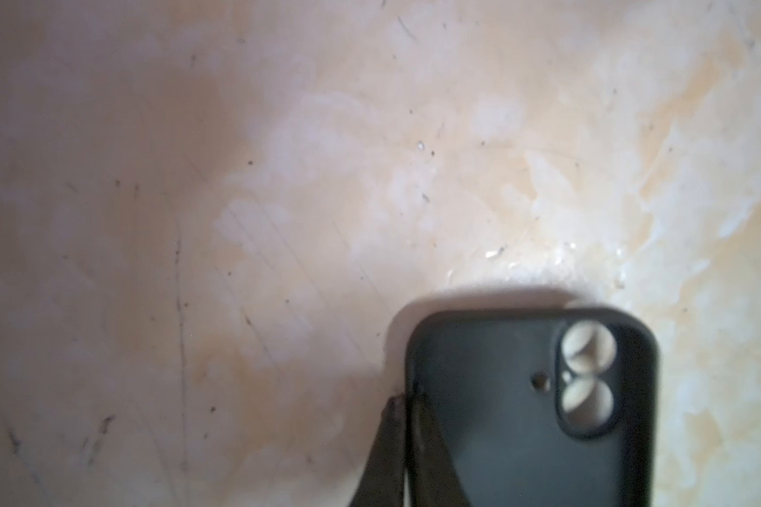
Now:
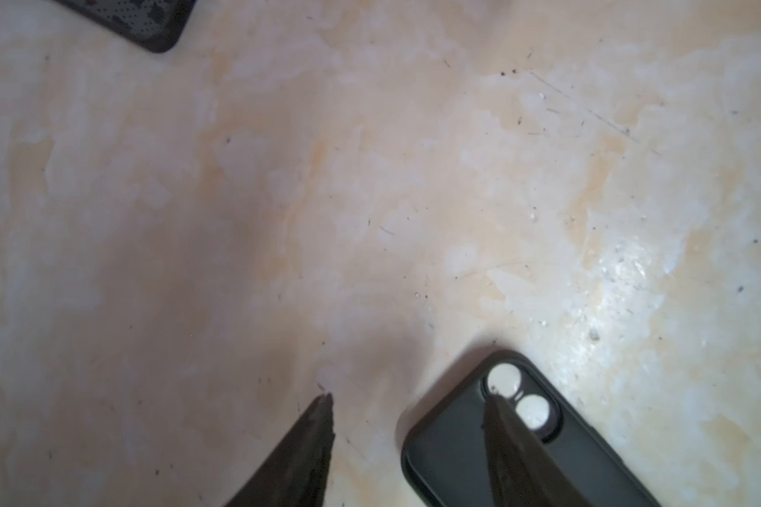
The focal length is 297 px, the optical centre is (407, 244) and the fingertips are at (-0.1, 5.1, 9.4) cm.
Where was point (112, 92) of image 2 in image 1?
out of view
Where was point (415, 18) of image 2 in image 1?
out of view
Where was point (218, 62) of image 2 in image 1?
out of view
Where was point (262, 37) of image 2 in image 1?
out of view
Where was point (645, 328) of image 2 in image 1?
[675, 293]
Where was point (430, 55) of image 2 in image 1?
out of view
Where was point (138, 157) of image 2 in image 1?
out of view
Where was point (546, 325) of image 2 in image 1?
[573, 249]
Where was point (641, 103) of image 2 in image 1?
out of view
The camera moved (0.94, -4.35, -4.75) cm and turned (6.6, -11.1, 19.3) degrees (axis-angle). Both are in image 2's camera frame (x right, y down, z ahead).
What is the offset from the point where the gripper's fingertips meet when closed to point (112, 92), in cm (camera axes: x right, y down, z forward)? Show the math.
Match in image 1: out of view, so can't triangulate
Depth by eye ~ 16.0 cm
Right of the camera ~ -16.0 cm
Down from the camera ~ -7.7 cm
Offset = (right, down, depth) - fingertips = (-16.0, -7.7, 16.0) - (-0.1, 5.1, 9.4) = (-15.9, -12.8, 6.6) cm
Between the fingers? no
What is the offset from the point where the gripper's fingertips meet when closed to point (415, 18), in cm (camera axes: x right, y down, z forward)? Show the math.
Match in image 1: out of view, so can't triangulate
Depth by eye ~ 14.6 cm
Right of the camera ~ 0.4 cm
Down from the camera ~ -10.5 cm
Offset = (right, down, depth) - fingertips = (0.4, -10.5, 14.6) - (-0.1, 5.1, 9.4) = (0.5, -15.6, 5.2) cm
Between the fingers? no
